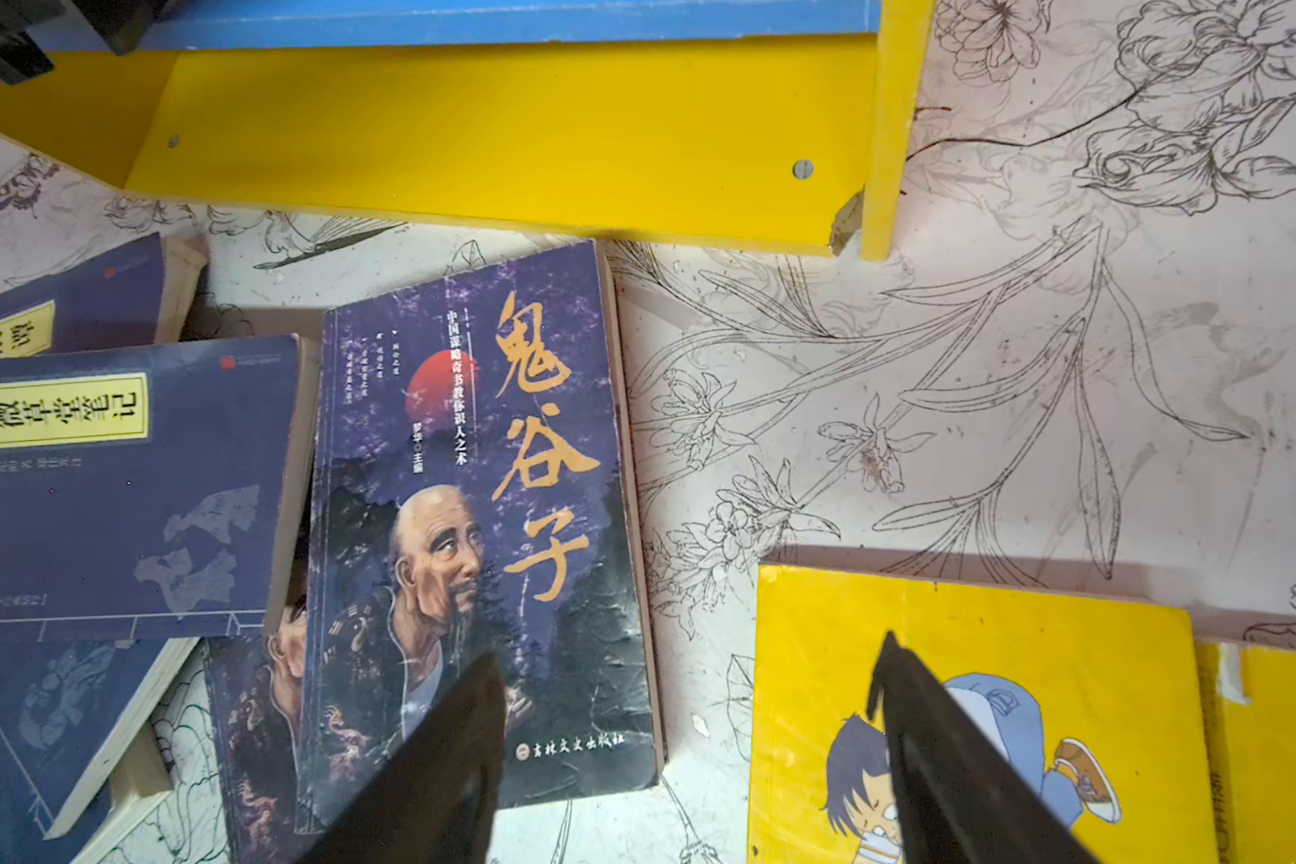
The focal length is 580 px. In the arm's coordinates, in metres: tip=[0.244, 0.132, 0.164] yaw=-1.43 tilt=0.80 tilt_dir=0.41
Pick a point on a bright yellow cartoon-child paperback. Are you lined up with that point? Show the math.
Bright yellow cartoon-child paperback: at (1037, 657)
Spot straight below the gripper: (781, 605)
Offset right in the picture: about 0.088 m
Offset up in the picture: about -0.014 m
Picture right, in the arm's axes = (cos(yaw), sin(yaw)) = (cos(-1.43), sin(-1.43)) = (0.140, -0.990)
Picture up, in the arm's axes = (-sin(yaw), cos(yaw)) = (0.990, 0.140)
Move = offset right * picture right + offset up * picture up = 0.088 * (0.140, -0.990) + (-0.014) * (0.990, 0.140) = (-0.002, -0.089) m
Target = tip + move = (0.244, 0.132) + (-0.002, -0.089) = (0.242, 0.043) m
Distance to move = sqrt((-0.002)^2 + (-0.089)^2) = 0.089 m
Lined up (within 0.02 m)? 0.089 >= 0.02, so no
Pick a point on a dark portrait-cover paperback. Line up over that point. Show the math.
Dark portrait-cover paperback: at (472, 523)
Spot straight below the gripper: (781, 605)
Offset right in the picture: about -0.130 m
Offset up in the picture: about 0.032 m
Picture right, in the arm's axes = (cos(yaw), sin(yaw)) = (cos(-1.43), sin(-1.43)) = (0.140, -0.990)
Picture up, in the arm's axes = (-sin(yaw), cos(yaw)) = (0.990, 0.140)
Move = offset right * picture right + offset up * picture up = -0.130 * (0.140, -0.990) + 0.032 * (0.990, 0.140) = (0.013, 0.133) m
Target = tip + move = (0.244, 0.132) + (0.013, 0.133) = (0.257, 0.265) m
Distance to move = sqrt(0.013^2 + 0.133^2) = 0.134 m
Lined up already (within 0.02 m)? 0.134 >= 0.02, so no
